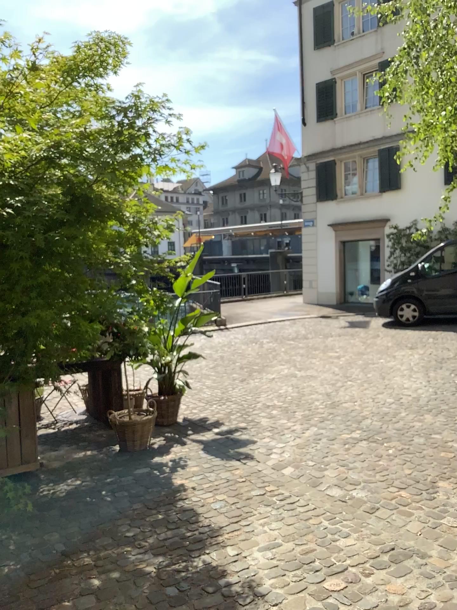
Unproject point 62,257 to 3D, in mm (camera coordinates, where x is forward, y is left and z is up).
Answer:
(2850, 933, 255)

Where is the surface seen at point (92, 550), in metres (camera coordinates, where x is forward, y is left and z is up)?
(2.80, 0.75, -1.35)

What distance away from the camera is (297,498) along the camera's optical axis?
3383mm

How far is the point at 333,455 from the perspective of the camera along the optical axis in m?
4.10

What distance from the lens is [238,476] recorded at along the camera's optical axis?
380cm

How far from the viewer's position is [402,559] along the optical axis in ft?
8.50

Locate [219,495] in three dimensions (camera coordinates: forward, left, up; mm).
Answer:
(3480, 71, -1307)

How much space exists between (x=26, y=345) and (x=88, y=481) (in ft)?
4.65

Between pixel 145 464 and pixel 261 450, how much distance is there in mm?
973

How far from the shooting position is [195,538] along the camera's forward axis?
2908mm

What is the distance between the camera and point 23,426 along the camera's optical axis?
392 centimetres

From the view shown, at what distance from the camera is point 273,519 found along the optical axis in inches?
122

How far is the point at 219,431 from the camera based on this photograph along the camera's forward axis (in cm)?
486

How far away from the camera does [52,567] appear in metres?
2.63

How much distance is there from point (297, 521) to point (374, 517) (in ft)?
1.50
